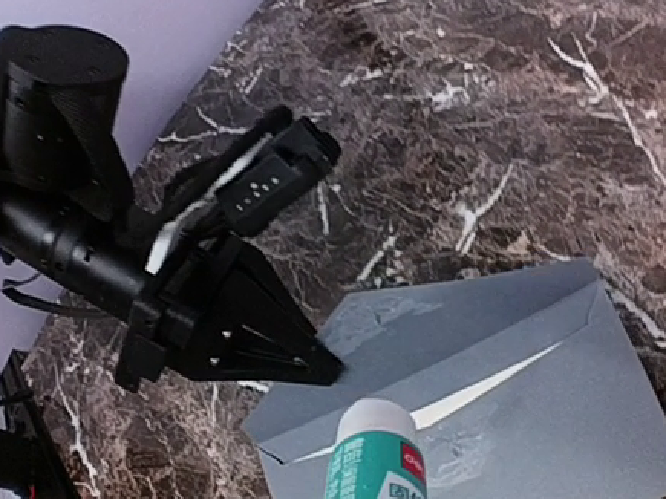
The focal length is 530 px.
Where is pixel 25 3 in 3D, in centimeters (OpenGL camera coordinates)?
(-37.6, 29.9, -51.7)

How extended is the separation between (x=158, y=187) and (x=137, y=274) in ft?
1.227

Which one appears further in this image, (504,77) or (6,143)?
(504,77)

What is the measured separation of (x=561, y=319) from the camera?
0.777 ft

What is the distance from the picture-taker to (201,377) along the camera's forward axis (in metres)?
0.264

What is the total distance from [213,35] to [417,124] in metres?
0.438

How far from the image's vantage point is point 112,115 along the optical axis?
0.216 metres

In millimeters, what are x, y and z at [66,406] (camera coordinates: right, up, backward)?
(-286, -162, -493)

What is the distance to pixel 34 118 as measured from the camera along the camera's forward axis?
193mm

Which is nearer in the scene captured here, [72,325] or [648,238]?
[648,238]

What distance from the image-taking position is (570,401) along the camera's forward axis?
0.224m

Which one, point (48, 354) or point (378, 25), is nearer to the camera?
point (378, 25)

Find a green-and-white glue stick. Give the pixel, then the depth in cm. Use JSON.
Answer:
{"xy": [375, 495], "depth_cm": 9.2}

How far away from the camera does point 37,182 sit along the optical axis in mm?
214

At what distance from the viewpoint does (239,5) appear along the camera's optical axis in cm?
71.0

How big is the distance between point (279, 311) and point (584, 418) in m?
0.155

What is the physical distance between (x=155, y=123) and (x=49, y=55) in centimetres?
50.7

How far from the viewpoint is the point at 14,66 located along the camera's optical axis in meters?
0.181
